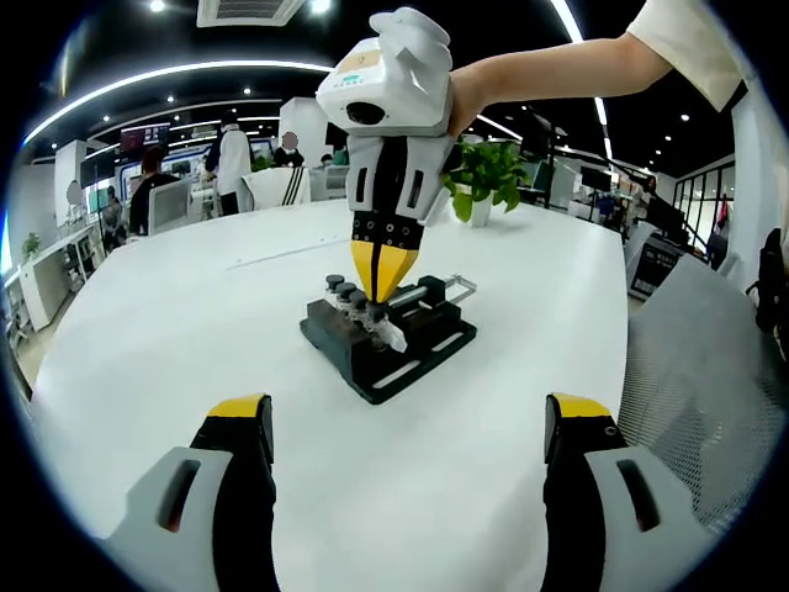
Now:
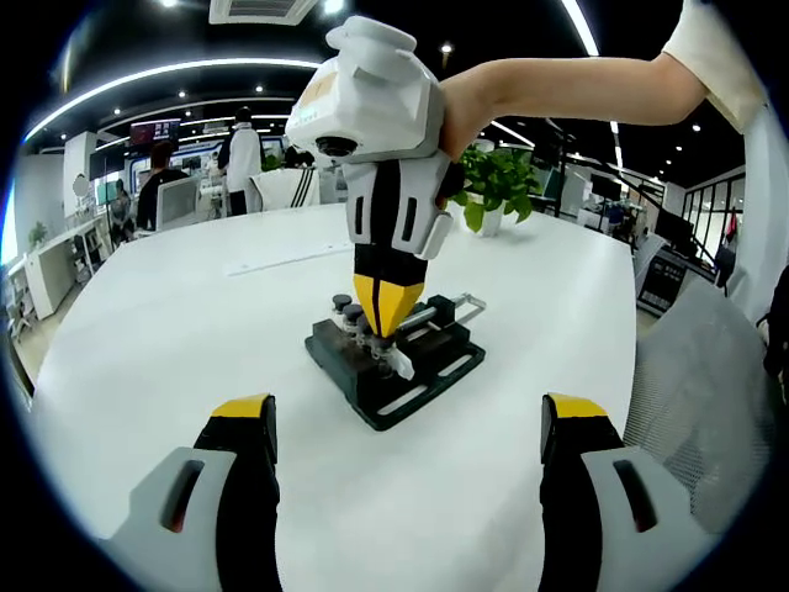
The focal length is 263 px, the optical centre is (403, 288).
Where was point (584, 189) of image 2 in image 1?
[574, 181]
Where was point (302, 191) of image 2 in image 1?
[293, 190]
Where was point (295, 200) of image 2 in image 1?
[286, 198]
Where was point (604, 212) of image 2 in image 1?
[595, 203]
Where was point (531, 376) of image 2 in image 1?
[525, 355]
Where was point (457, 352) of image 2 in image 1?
[449, 329]
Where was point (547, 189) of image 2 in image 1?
[536, 181]
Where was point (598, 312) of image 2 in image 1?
[589, 293]
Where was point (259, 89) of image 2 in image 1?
[247, 91]
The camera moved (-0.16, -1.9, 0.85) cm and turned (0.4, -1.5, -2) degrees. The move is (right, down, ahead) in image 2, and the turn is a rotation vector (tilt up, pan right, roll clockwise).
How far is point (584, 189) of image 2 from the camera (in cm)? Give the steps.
In image 1: (574, 181)
Lens distortion: too large to triangulate
Depth ≈ 415.2 cm
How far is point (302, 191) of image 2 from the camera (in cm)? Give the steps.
In image 1: (293, 190)
Lens distortion: too large to triangulate
Depth ≈ 103.5 cm
